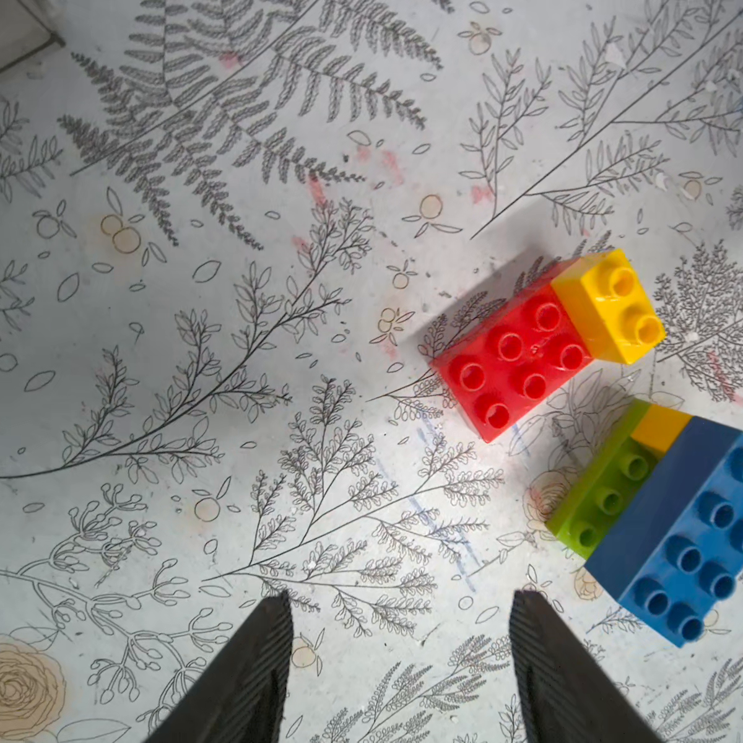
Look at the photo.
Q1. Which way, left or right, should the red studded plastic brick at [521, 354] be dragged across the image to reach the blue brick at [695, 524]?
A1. right

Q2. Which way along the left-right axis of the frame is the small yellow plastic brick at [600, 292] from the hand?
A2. right

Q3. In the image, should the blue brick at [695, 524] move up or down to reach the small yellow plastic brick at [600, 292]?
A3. up

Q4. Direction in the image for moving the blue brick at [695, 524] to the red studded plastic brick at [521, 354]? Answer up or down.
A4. up

